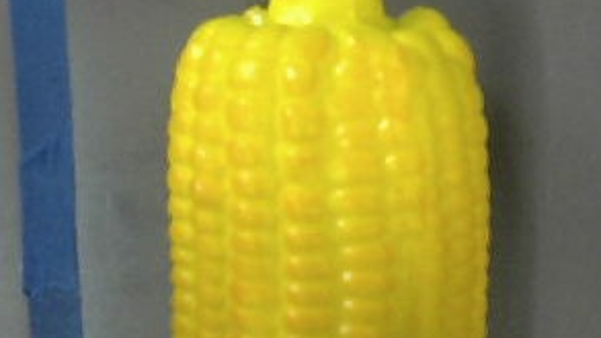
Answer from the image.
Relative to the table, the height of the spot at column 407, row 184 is 0.04 m.
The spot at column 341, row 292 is 0.04 m above the table.
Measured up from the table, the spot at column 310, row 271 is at 0.04 m.
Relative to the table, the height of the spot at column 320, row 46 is 0.04 m.
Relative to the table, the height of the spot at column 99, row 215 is 0.00 m.
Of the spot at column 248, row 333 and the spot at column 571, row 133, the spot at column 248, row 333 is higher.
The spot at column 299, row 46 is 0.04 m above the table.
